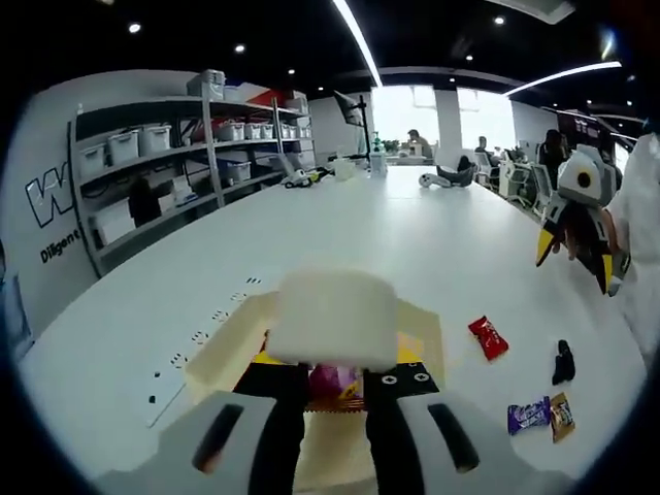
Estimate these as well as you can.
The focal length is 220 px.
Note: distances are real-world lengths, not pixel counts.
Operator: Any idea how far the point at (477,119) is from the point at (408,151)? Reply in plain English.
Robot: The Euclidean distance from the point at (477,119) to the point at (408,151) measures 305cm.
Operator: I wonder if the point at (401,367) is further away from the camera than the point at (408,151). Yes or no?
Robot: No.
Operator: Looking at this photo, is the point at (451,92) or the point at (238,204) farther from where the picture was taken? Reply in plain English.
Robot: Of the point at (451,92) and the point at (238,204), the more distant from the viewpoint is the point at (451,92).
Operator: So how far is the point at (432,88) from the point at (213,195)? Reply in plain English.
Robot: The vector from the point at (432,88) to the point at (213,195) has a length of 543cm.
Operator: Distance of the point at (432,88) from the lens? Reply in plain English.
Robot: Looking through the camera, the point at (432,88) is about 396cm away.
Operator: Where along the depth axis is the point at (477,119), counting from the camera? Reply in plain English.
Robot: The point at (477,119) sits 388cm from the camera.
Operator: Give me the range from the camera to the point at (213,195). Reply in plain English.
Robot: Relative to the camera, the point at (213,195) sits at a depth of 194cm.
